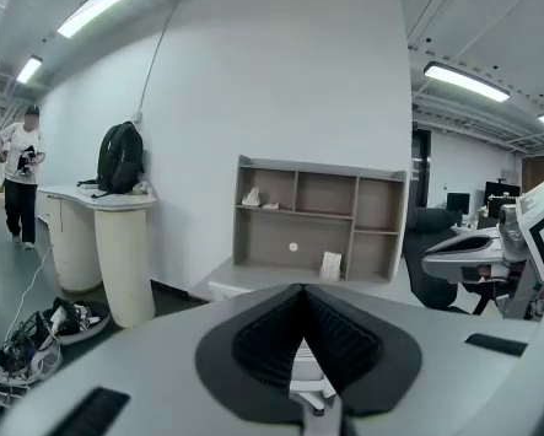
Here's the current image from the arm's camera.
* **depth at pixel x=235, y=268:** 40.9 inches
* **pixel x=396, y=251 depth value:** 34.5 inches
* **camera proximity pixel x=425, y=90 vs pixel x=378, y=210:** pixel x=378, y=210
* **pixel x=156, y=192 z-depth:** 50.5 inches
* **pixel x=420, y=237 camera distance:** 39.2 inches
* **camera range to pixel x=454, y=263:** 5.7 inches
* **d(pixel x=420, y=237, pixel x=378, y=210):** 16.2 inches
